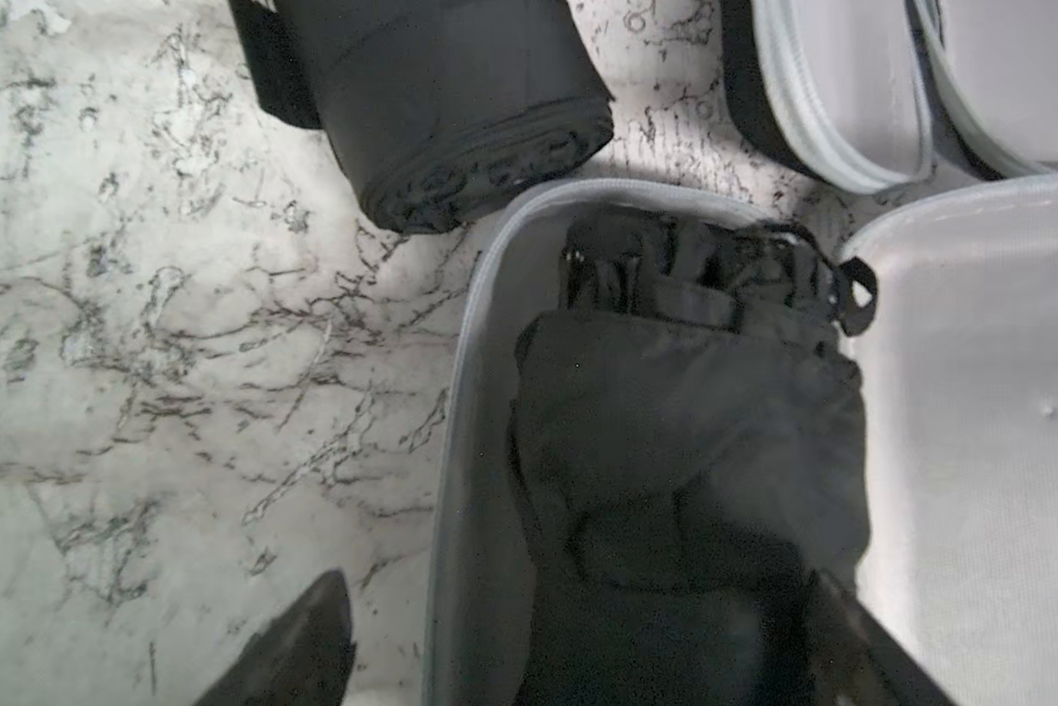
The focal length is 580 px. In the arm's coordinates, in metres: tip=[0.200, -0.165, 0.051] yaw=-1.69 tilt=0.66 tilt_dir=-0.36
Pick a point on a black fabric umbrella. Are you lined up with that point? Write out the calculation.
Black fabric umbrella: pixel (415, 49)
Where the gripper would land if lowered straight down: (527, 529)
Error right in the image: about -0.028 m
Error up in the image: about 0.095 m
Image right, in the arm's axes = (cos(yaw), sin(yaw)) = (cos(-1.69), sin(-1.69)) = (-0.119, -0.993)
Image up, in the arm's axes = (-sin(yaw), cos(yaw)) = (0.993, -0.119)
Move = error right * image right + error up * image up = -0.028 * (-0.119, -0.993) + 0.095 * (0.993, -0.119) = (0.098, 0.016) m
Target = tip + move = (0.200, -0.165) + (0.098, 0.016) = (0.298, -0.149) m
Length of the move = sqrt(0.098^2 + 0.016^2) = 0.099 m
Lined up (within 0.02 m)? 0.099 >= 0.02, so no
